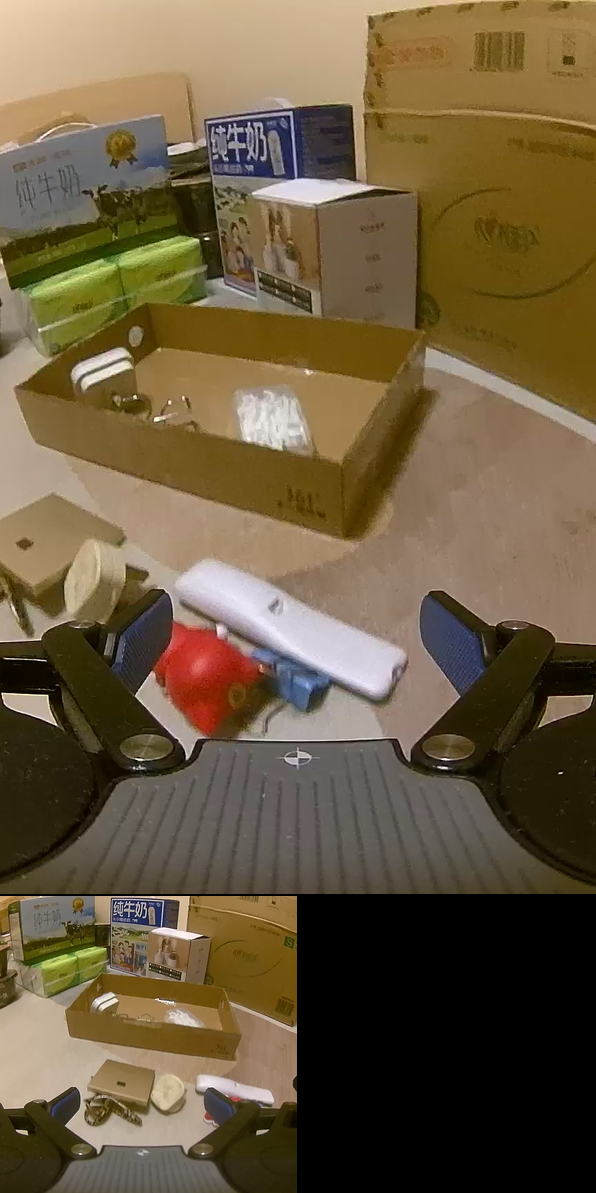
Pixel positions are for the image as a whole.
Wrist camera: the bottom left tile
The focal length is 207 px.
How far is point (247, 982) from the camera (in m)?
0.529
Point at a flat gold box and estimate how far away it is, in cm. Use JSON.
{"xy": [122, 1083], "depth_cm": 29.3}
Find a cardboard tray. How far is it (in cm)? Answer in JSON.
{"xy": [153, 1037], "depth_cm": 37.3}
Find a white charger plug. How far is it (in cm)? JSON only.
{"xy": [104, 1002], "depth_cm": 41.3}
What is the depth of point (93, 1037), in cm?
39.9
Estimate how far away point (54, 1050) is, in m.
0.374
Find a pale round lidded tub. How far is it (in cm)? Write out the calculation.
Location: (168, 1092)
Endpoints: (156, 1109), (181, 1080)
Apparent span = √((181 − 156)² + (1109 − 1080)²) = 38 px
Physical span ≈ 5.4 cm
Distance = focal length × physical span / apparent span = 207 × 5.4 / 38 = 29.4 cm
